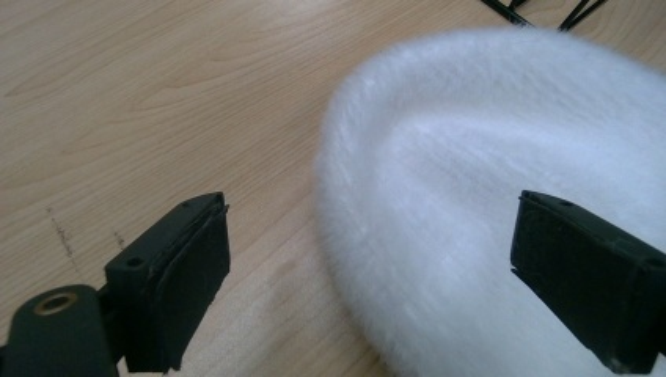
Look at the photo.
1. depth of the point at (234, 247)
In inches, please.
6.3 inches
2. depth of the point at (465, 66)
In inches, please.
7.8 inches
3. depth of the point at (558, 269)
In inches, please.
3.2 inches
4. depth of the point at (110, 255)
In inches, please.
6.2 inches
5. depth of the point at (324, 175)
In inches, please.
6.8 inches
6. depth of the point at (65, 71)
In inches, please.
7.8 inches
